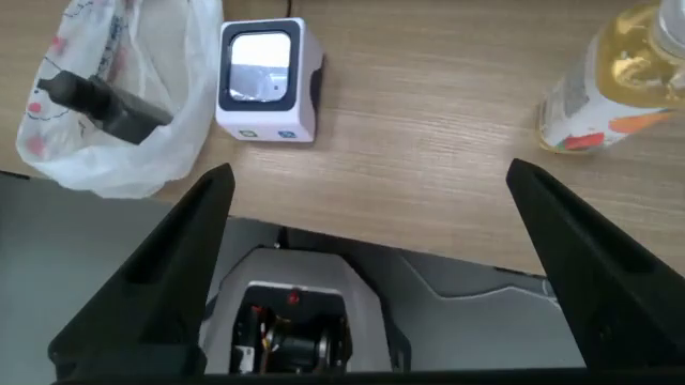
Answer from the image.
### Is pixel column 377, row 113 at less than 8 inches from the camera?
No

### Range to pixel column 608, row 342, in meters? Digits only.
0.073

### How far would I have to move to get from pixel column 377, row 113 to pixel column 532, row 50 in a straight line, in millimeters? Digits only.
167

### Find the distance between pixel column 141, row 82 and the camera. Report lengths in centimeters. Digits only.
44.8

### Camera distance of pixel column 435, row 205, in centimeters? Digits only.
34.8

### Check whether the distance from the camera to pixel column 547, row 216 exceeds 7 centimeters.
Yes

